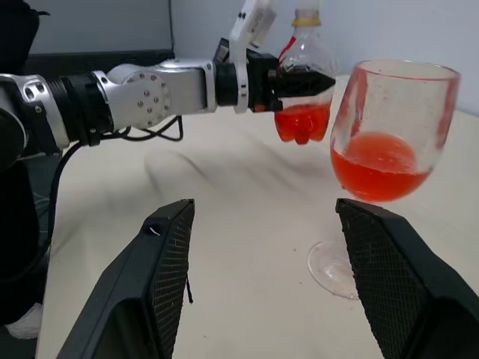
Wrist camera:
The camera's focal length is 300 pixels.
The physical width of the drink seen at column 376, row 167 comes out to 1.9 inches.
The distance from the camera to the drink seen at column 376, row 167 is 7.1 inches.
Measured point to point, the bottle seen at column 303, row 119 and the drink seen at column 376, row 167 are 6.6 inches apart.
